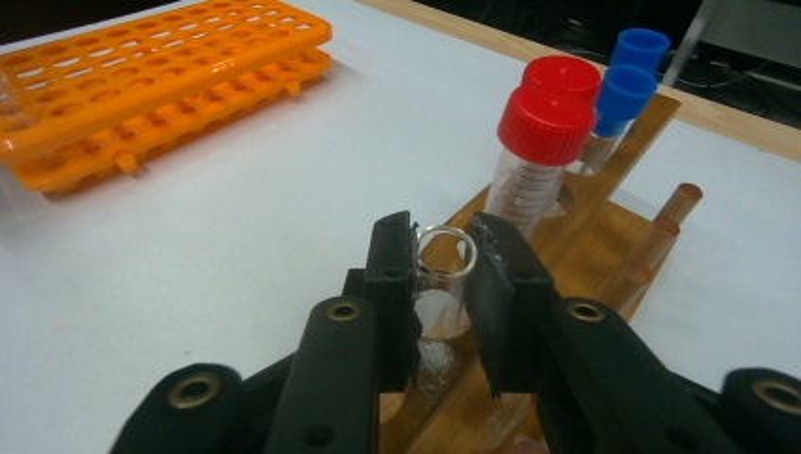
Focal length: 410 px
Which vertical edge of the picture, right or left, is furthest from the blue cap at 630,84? left
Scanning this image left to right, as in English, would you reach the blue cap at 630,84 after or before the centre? after
